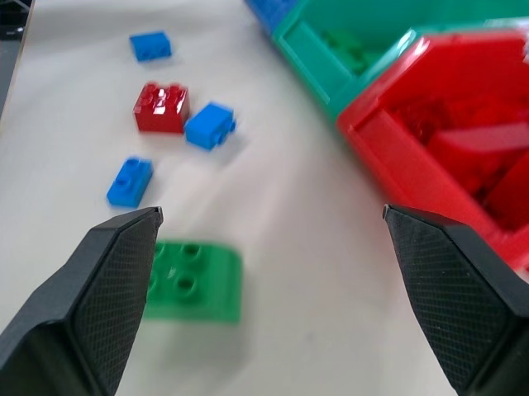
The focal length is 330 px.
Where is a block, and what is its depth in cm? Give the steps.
Location: (129, 186)
Endpoints: (120, 205), (141, 159)
Apparent span = sqrt((141 - 120)**2 + (205 - 159)**2) = 51 px
Actual span ~ 2.9 cm
Distance from the camera = focal length * actual span / apparent span = 330 * 2.9 / 51 = 18.8 cm
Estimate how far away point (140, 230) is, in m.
0.086
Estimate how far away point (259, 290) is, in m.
0.160
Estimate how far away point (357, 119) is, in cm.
18.4
